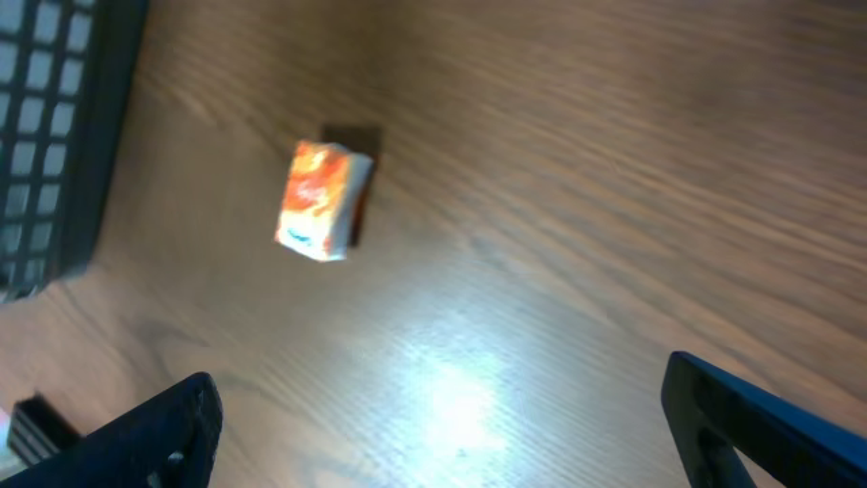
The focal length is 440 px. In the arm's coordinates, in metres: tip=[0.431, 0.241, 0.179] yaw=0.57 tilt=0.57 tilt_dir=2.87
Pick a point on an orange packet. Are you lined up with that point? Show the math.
Orange packet: pixel (329, 170)
Going straight down, the gripper lands at: (551, 296)
Gap right in the picture ≈ -0.135 m
Gap up in the picture ≈ 0.078 m
Picture right, in the arm's axes = (cos(yaw), sin(yaw)) = (cos(0.57), sin(0.57)) = (0.842, 0.540)
Picture up, in the arm's axes = (-sin(yaw), cos(yaw)) = (-0.540, 0.842)
Move = gap right × picture right + gap up × picture up = -0.135 × (0.842, 0.540) + 0.078 × (-0.540, 0.842) = (-0.156, -0.007) m
Goal = tip + move = (0.431, 0.241) + (-0.156, -0.007) = (0.275, 0.234) m
Length of the move = √((-0.156)² + (-0.007)²) = 0.156 m
Lined up (within 0.02 m)? 0.156 ≥ 0.02, so no
